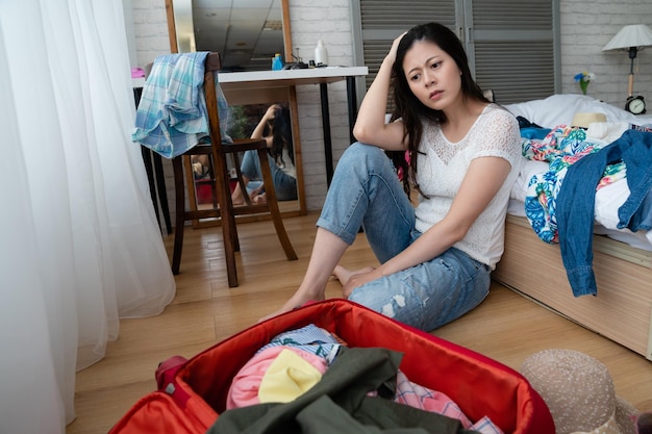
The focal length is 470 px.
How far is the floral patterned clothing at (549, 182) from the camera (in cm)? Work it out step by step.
Opposite edges: (527, 219), (604, 145)
Actual span ≈ 26.2 cm
Span in the image = √((604 - 527)² + (219 - 145)²) = 107 px
Depth = focal length · actual span / span in the image = 470 · 26.2 / 107 = 115.1 cm
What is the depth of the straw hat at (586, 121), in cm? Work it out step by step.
Opposite edges: (572, 121), (607, 121)
Actual span ≈ 11.2 cm
Span in the image = 607 - 572 = 35 px
Depth = focal length · actual span / span in the image = 470 · 11.2 / 35 = 150.4 cm
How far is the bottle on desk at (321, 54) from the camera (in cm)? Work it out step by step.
Opposite edges: (320, 39), (321, 66)
Actual span ≈ 14.1 cm
Span in the image = √((321 - 320)² + (66 - 39)²) = 27 px
Depth = focal length · actual span / span in the image = 470 · 14.1 / 27 = 245.4 cm
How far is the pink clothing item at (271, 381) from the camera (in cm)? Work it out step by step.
Opposite edges: (232, 380), (327, 369)
Actual span ≈ 13.8 cm
Span in the image = √((327 - 232)² + (380 - 369)²) = 96 px
Depth = focal length · actual span / span in the image = 470 · 13.8 / 96 = 67.6 cm
